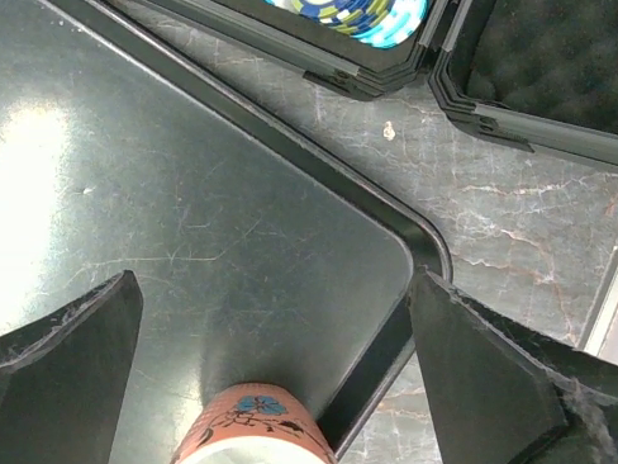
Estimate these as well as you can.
### Could you work out the distance between the spot at x=160, y=18 and the spot at x=128, y=340, in m? Format: JSON
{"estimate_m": 0.221}

### What distance separates the spot at x=117, y=392 from the camera, in m? Format: JSON
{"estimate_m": 0.126}

### What's the distance to the spot at x=548, y=184 from the camera position, in m? Format: JSON
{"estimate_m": 0.324}

